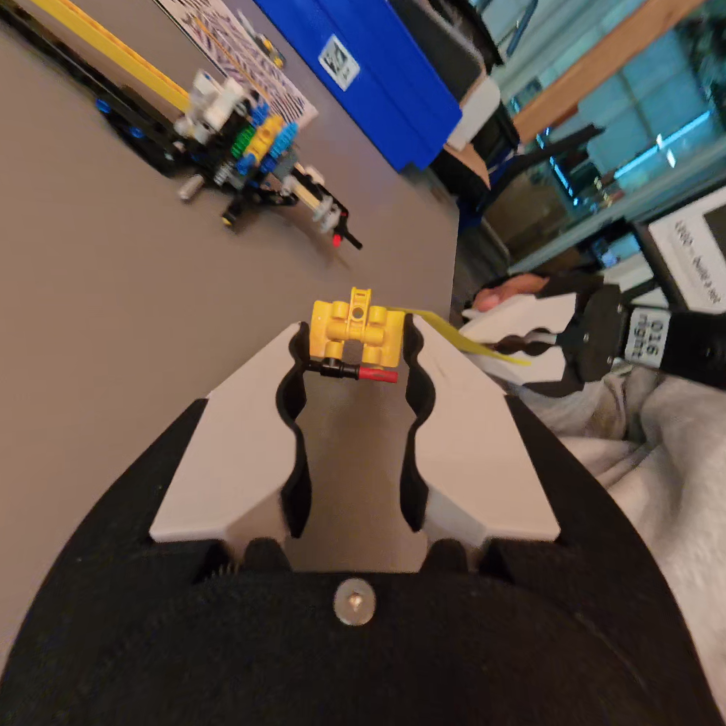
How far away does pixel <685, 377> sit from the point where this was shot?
About 23.5 centimeters
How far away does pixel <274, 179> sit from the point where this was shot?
About 26.8 centimeters
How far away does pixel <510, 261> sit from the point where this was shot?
About 438.9 centimeters
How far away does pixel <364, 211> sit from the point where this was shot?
About 35.8 centimeters
